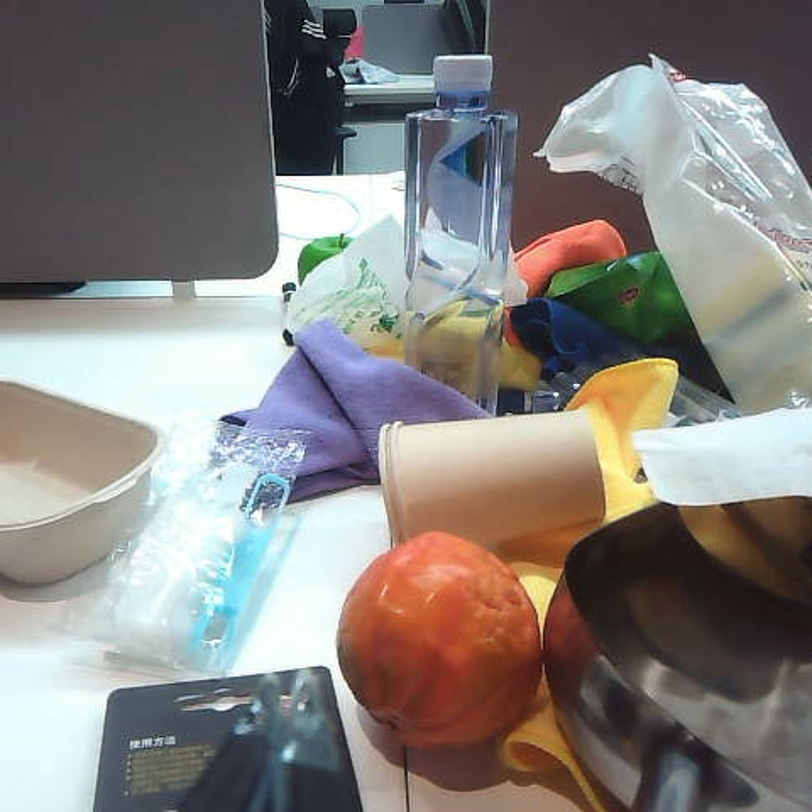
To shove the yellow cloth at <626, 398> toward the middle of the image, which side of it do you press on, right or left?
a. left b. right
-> b
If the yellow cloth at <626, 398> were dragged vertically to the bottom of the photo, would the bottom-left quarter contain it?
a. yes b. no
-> b
